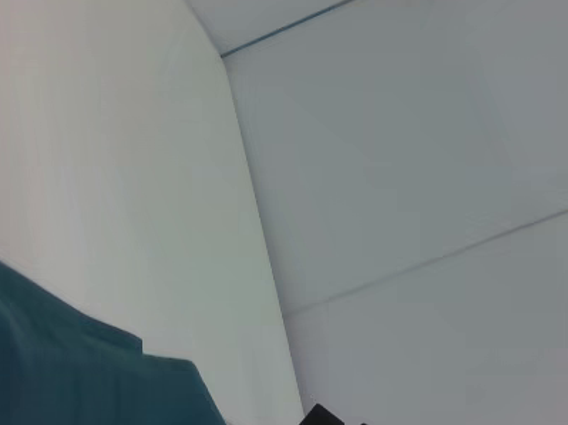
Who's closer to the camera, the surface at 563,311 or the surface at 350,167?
the surface at 563,311
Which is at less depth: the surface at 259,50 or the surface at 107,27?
the surface at 107,27
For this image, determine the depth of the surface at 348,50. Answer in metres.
1.109 m
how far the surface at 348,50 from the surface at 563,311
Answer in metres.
0.439 m
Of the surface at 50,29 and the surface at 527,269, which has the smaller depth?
the surface at 50,29
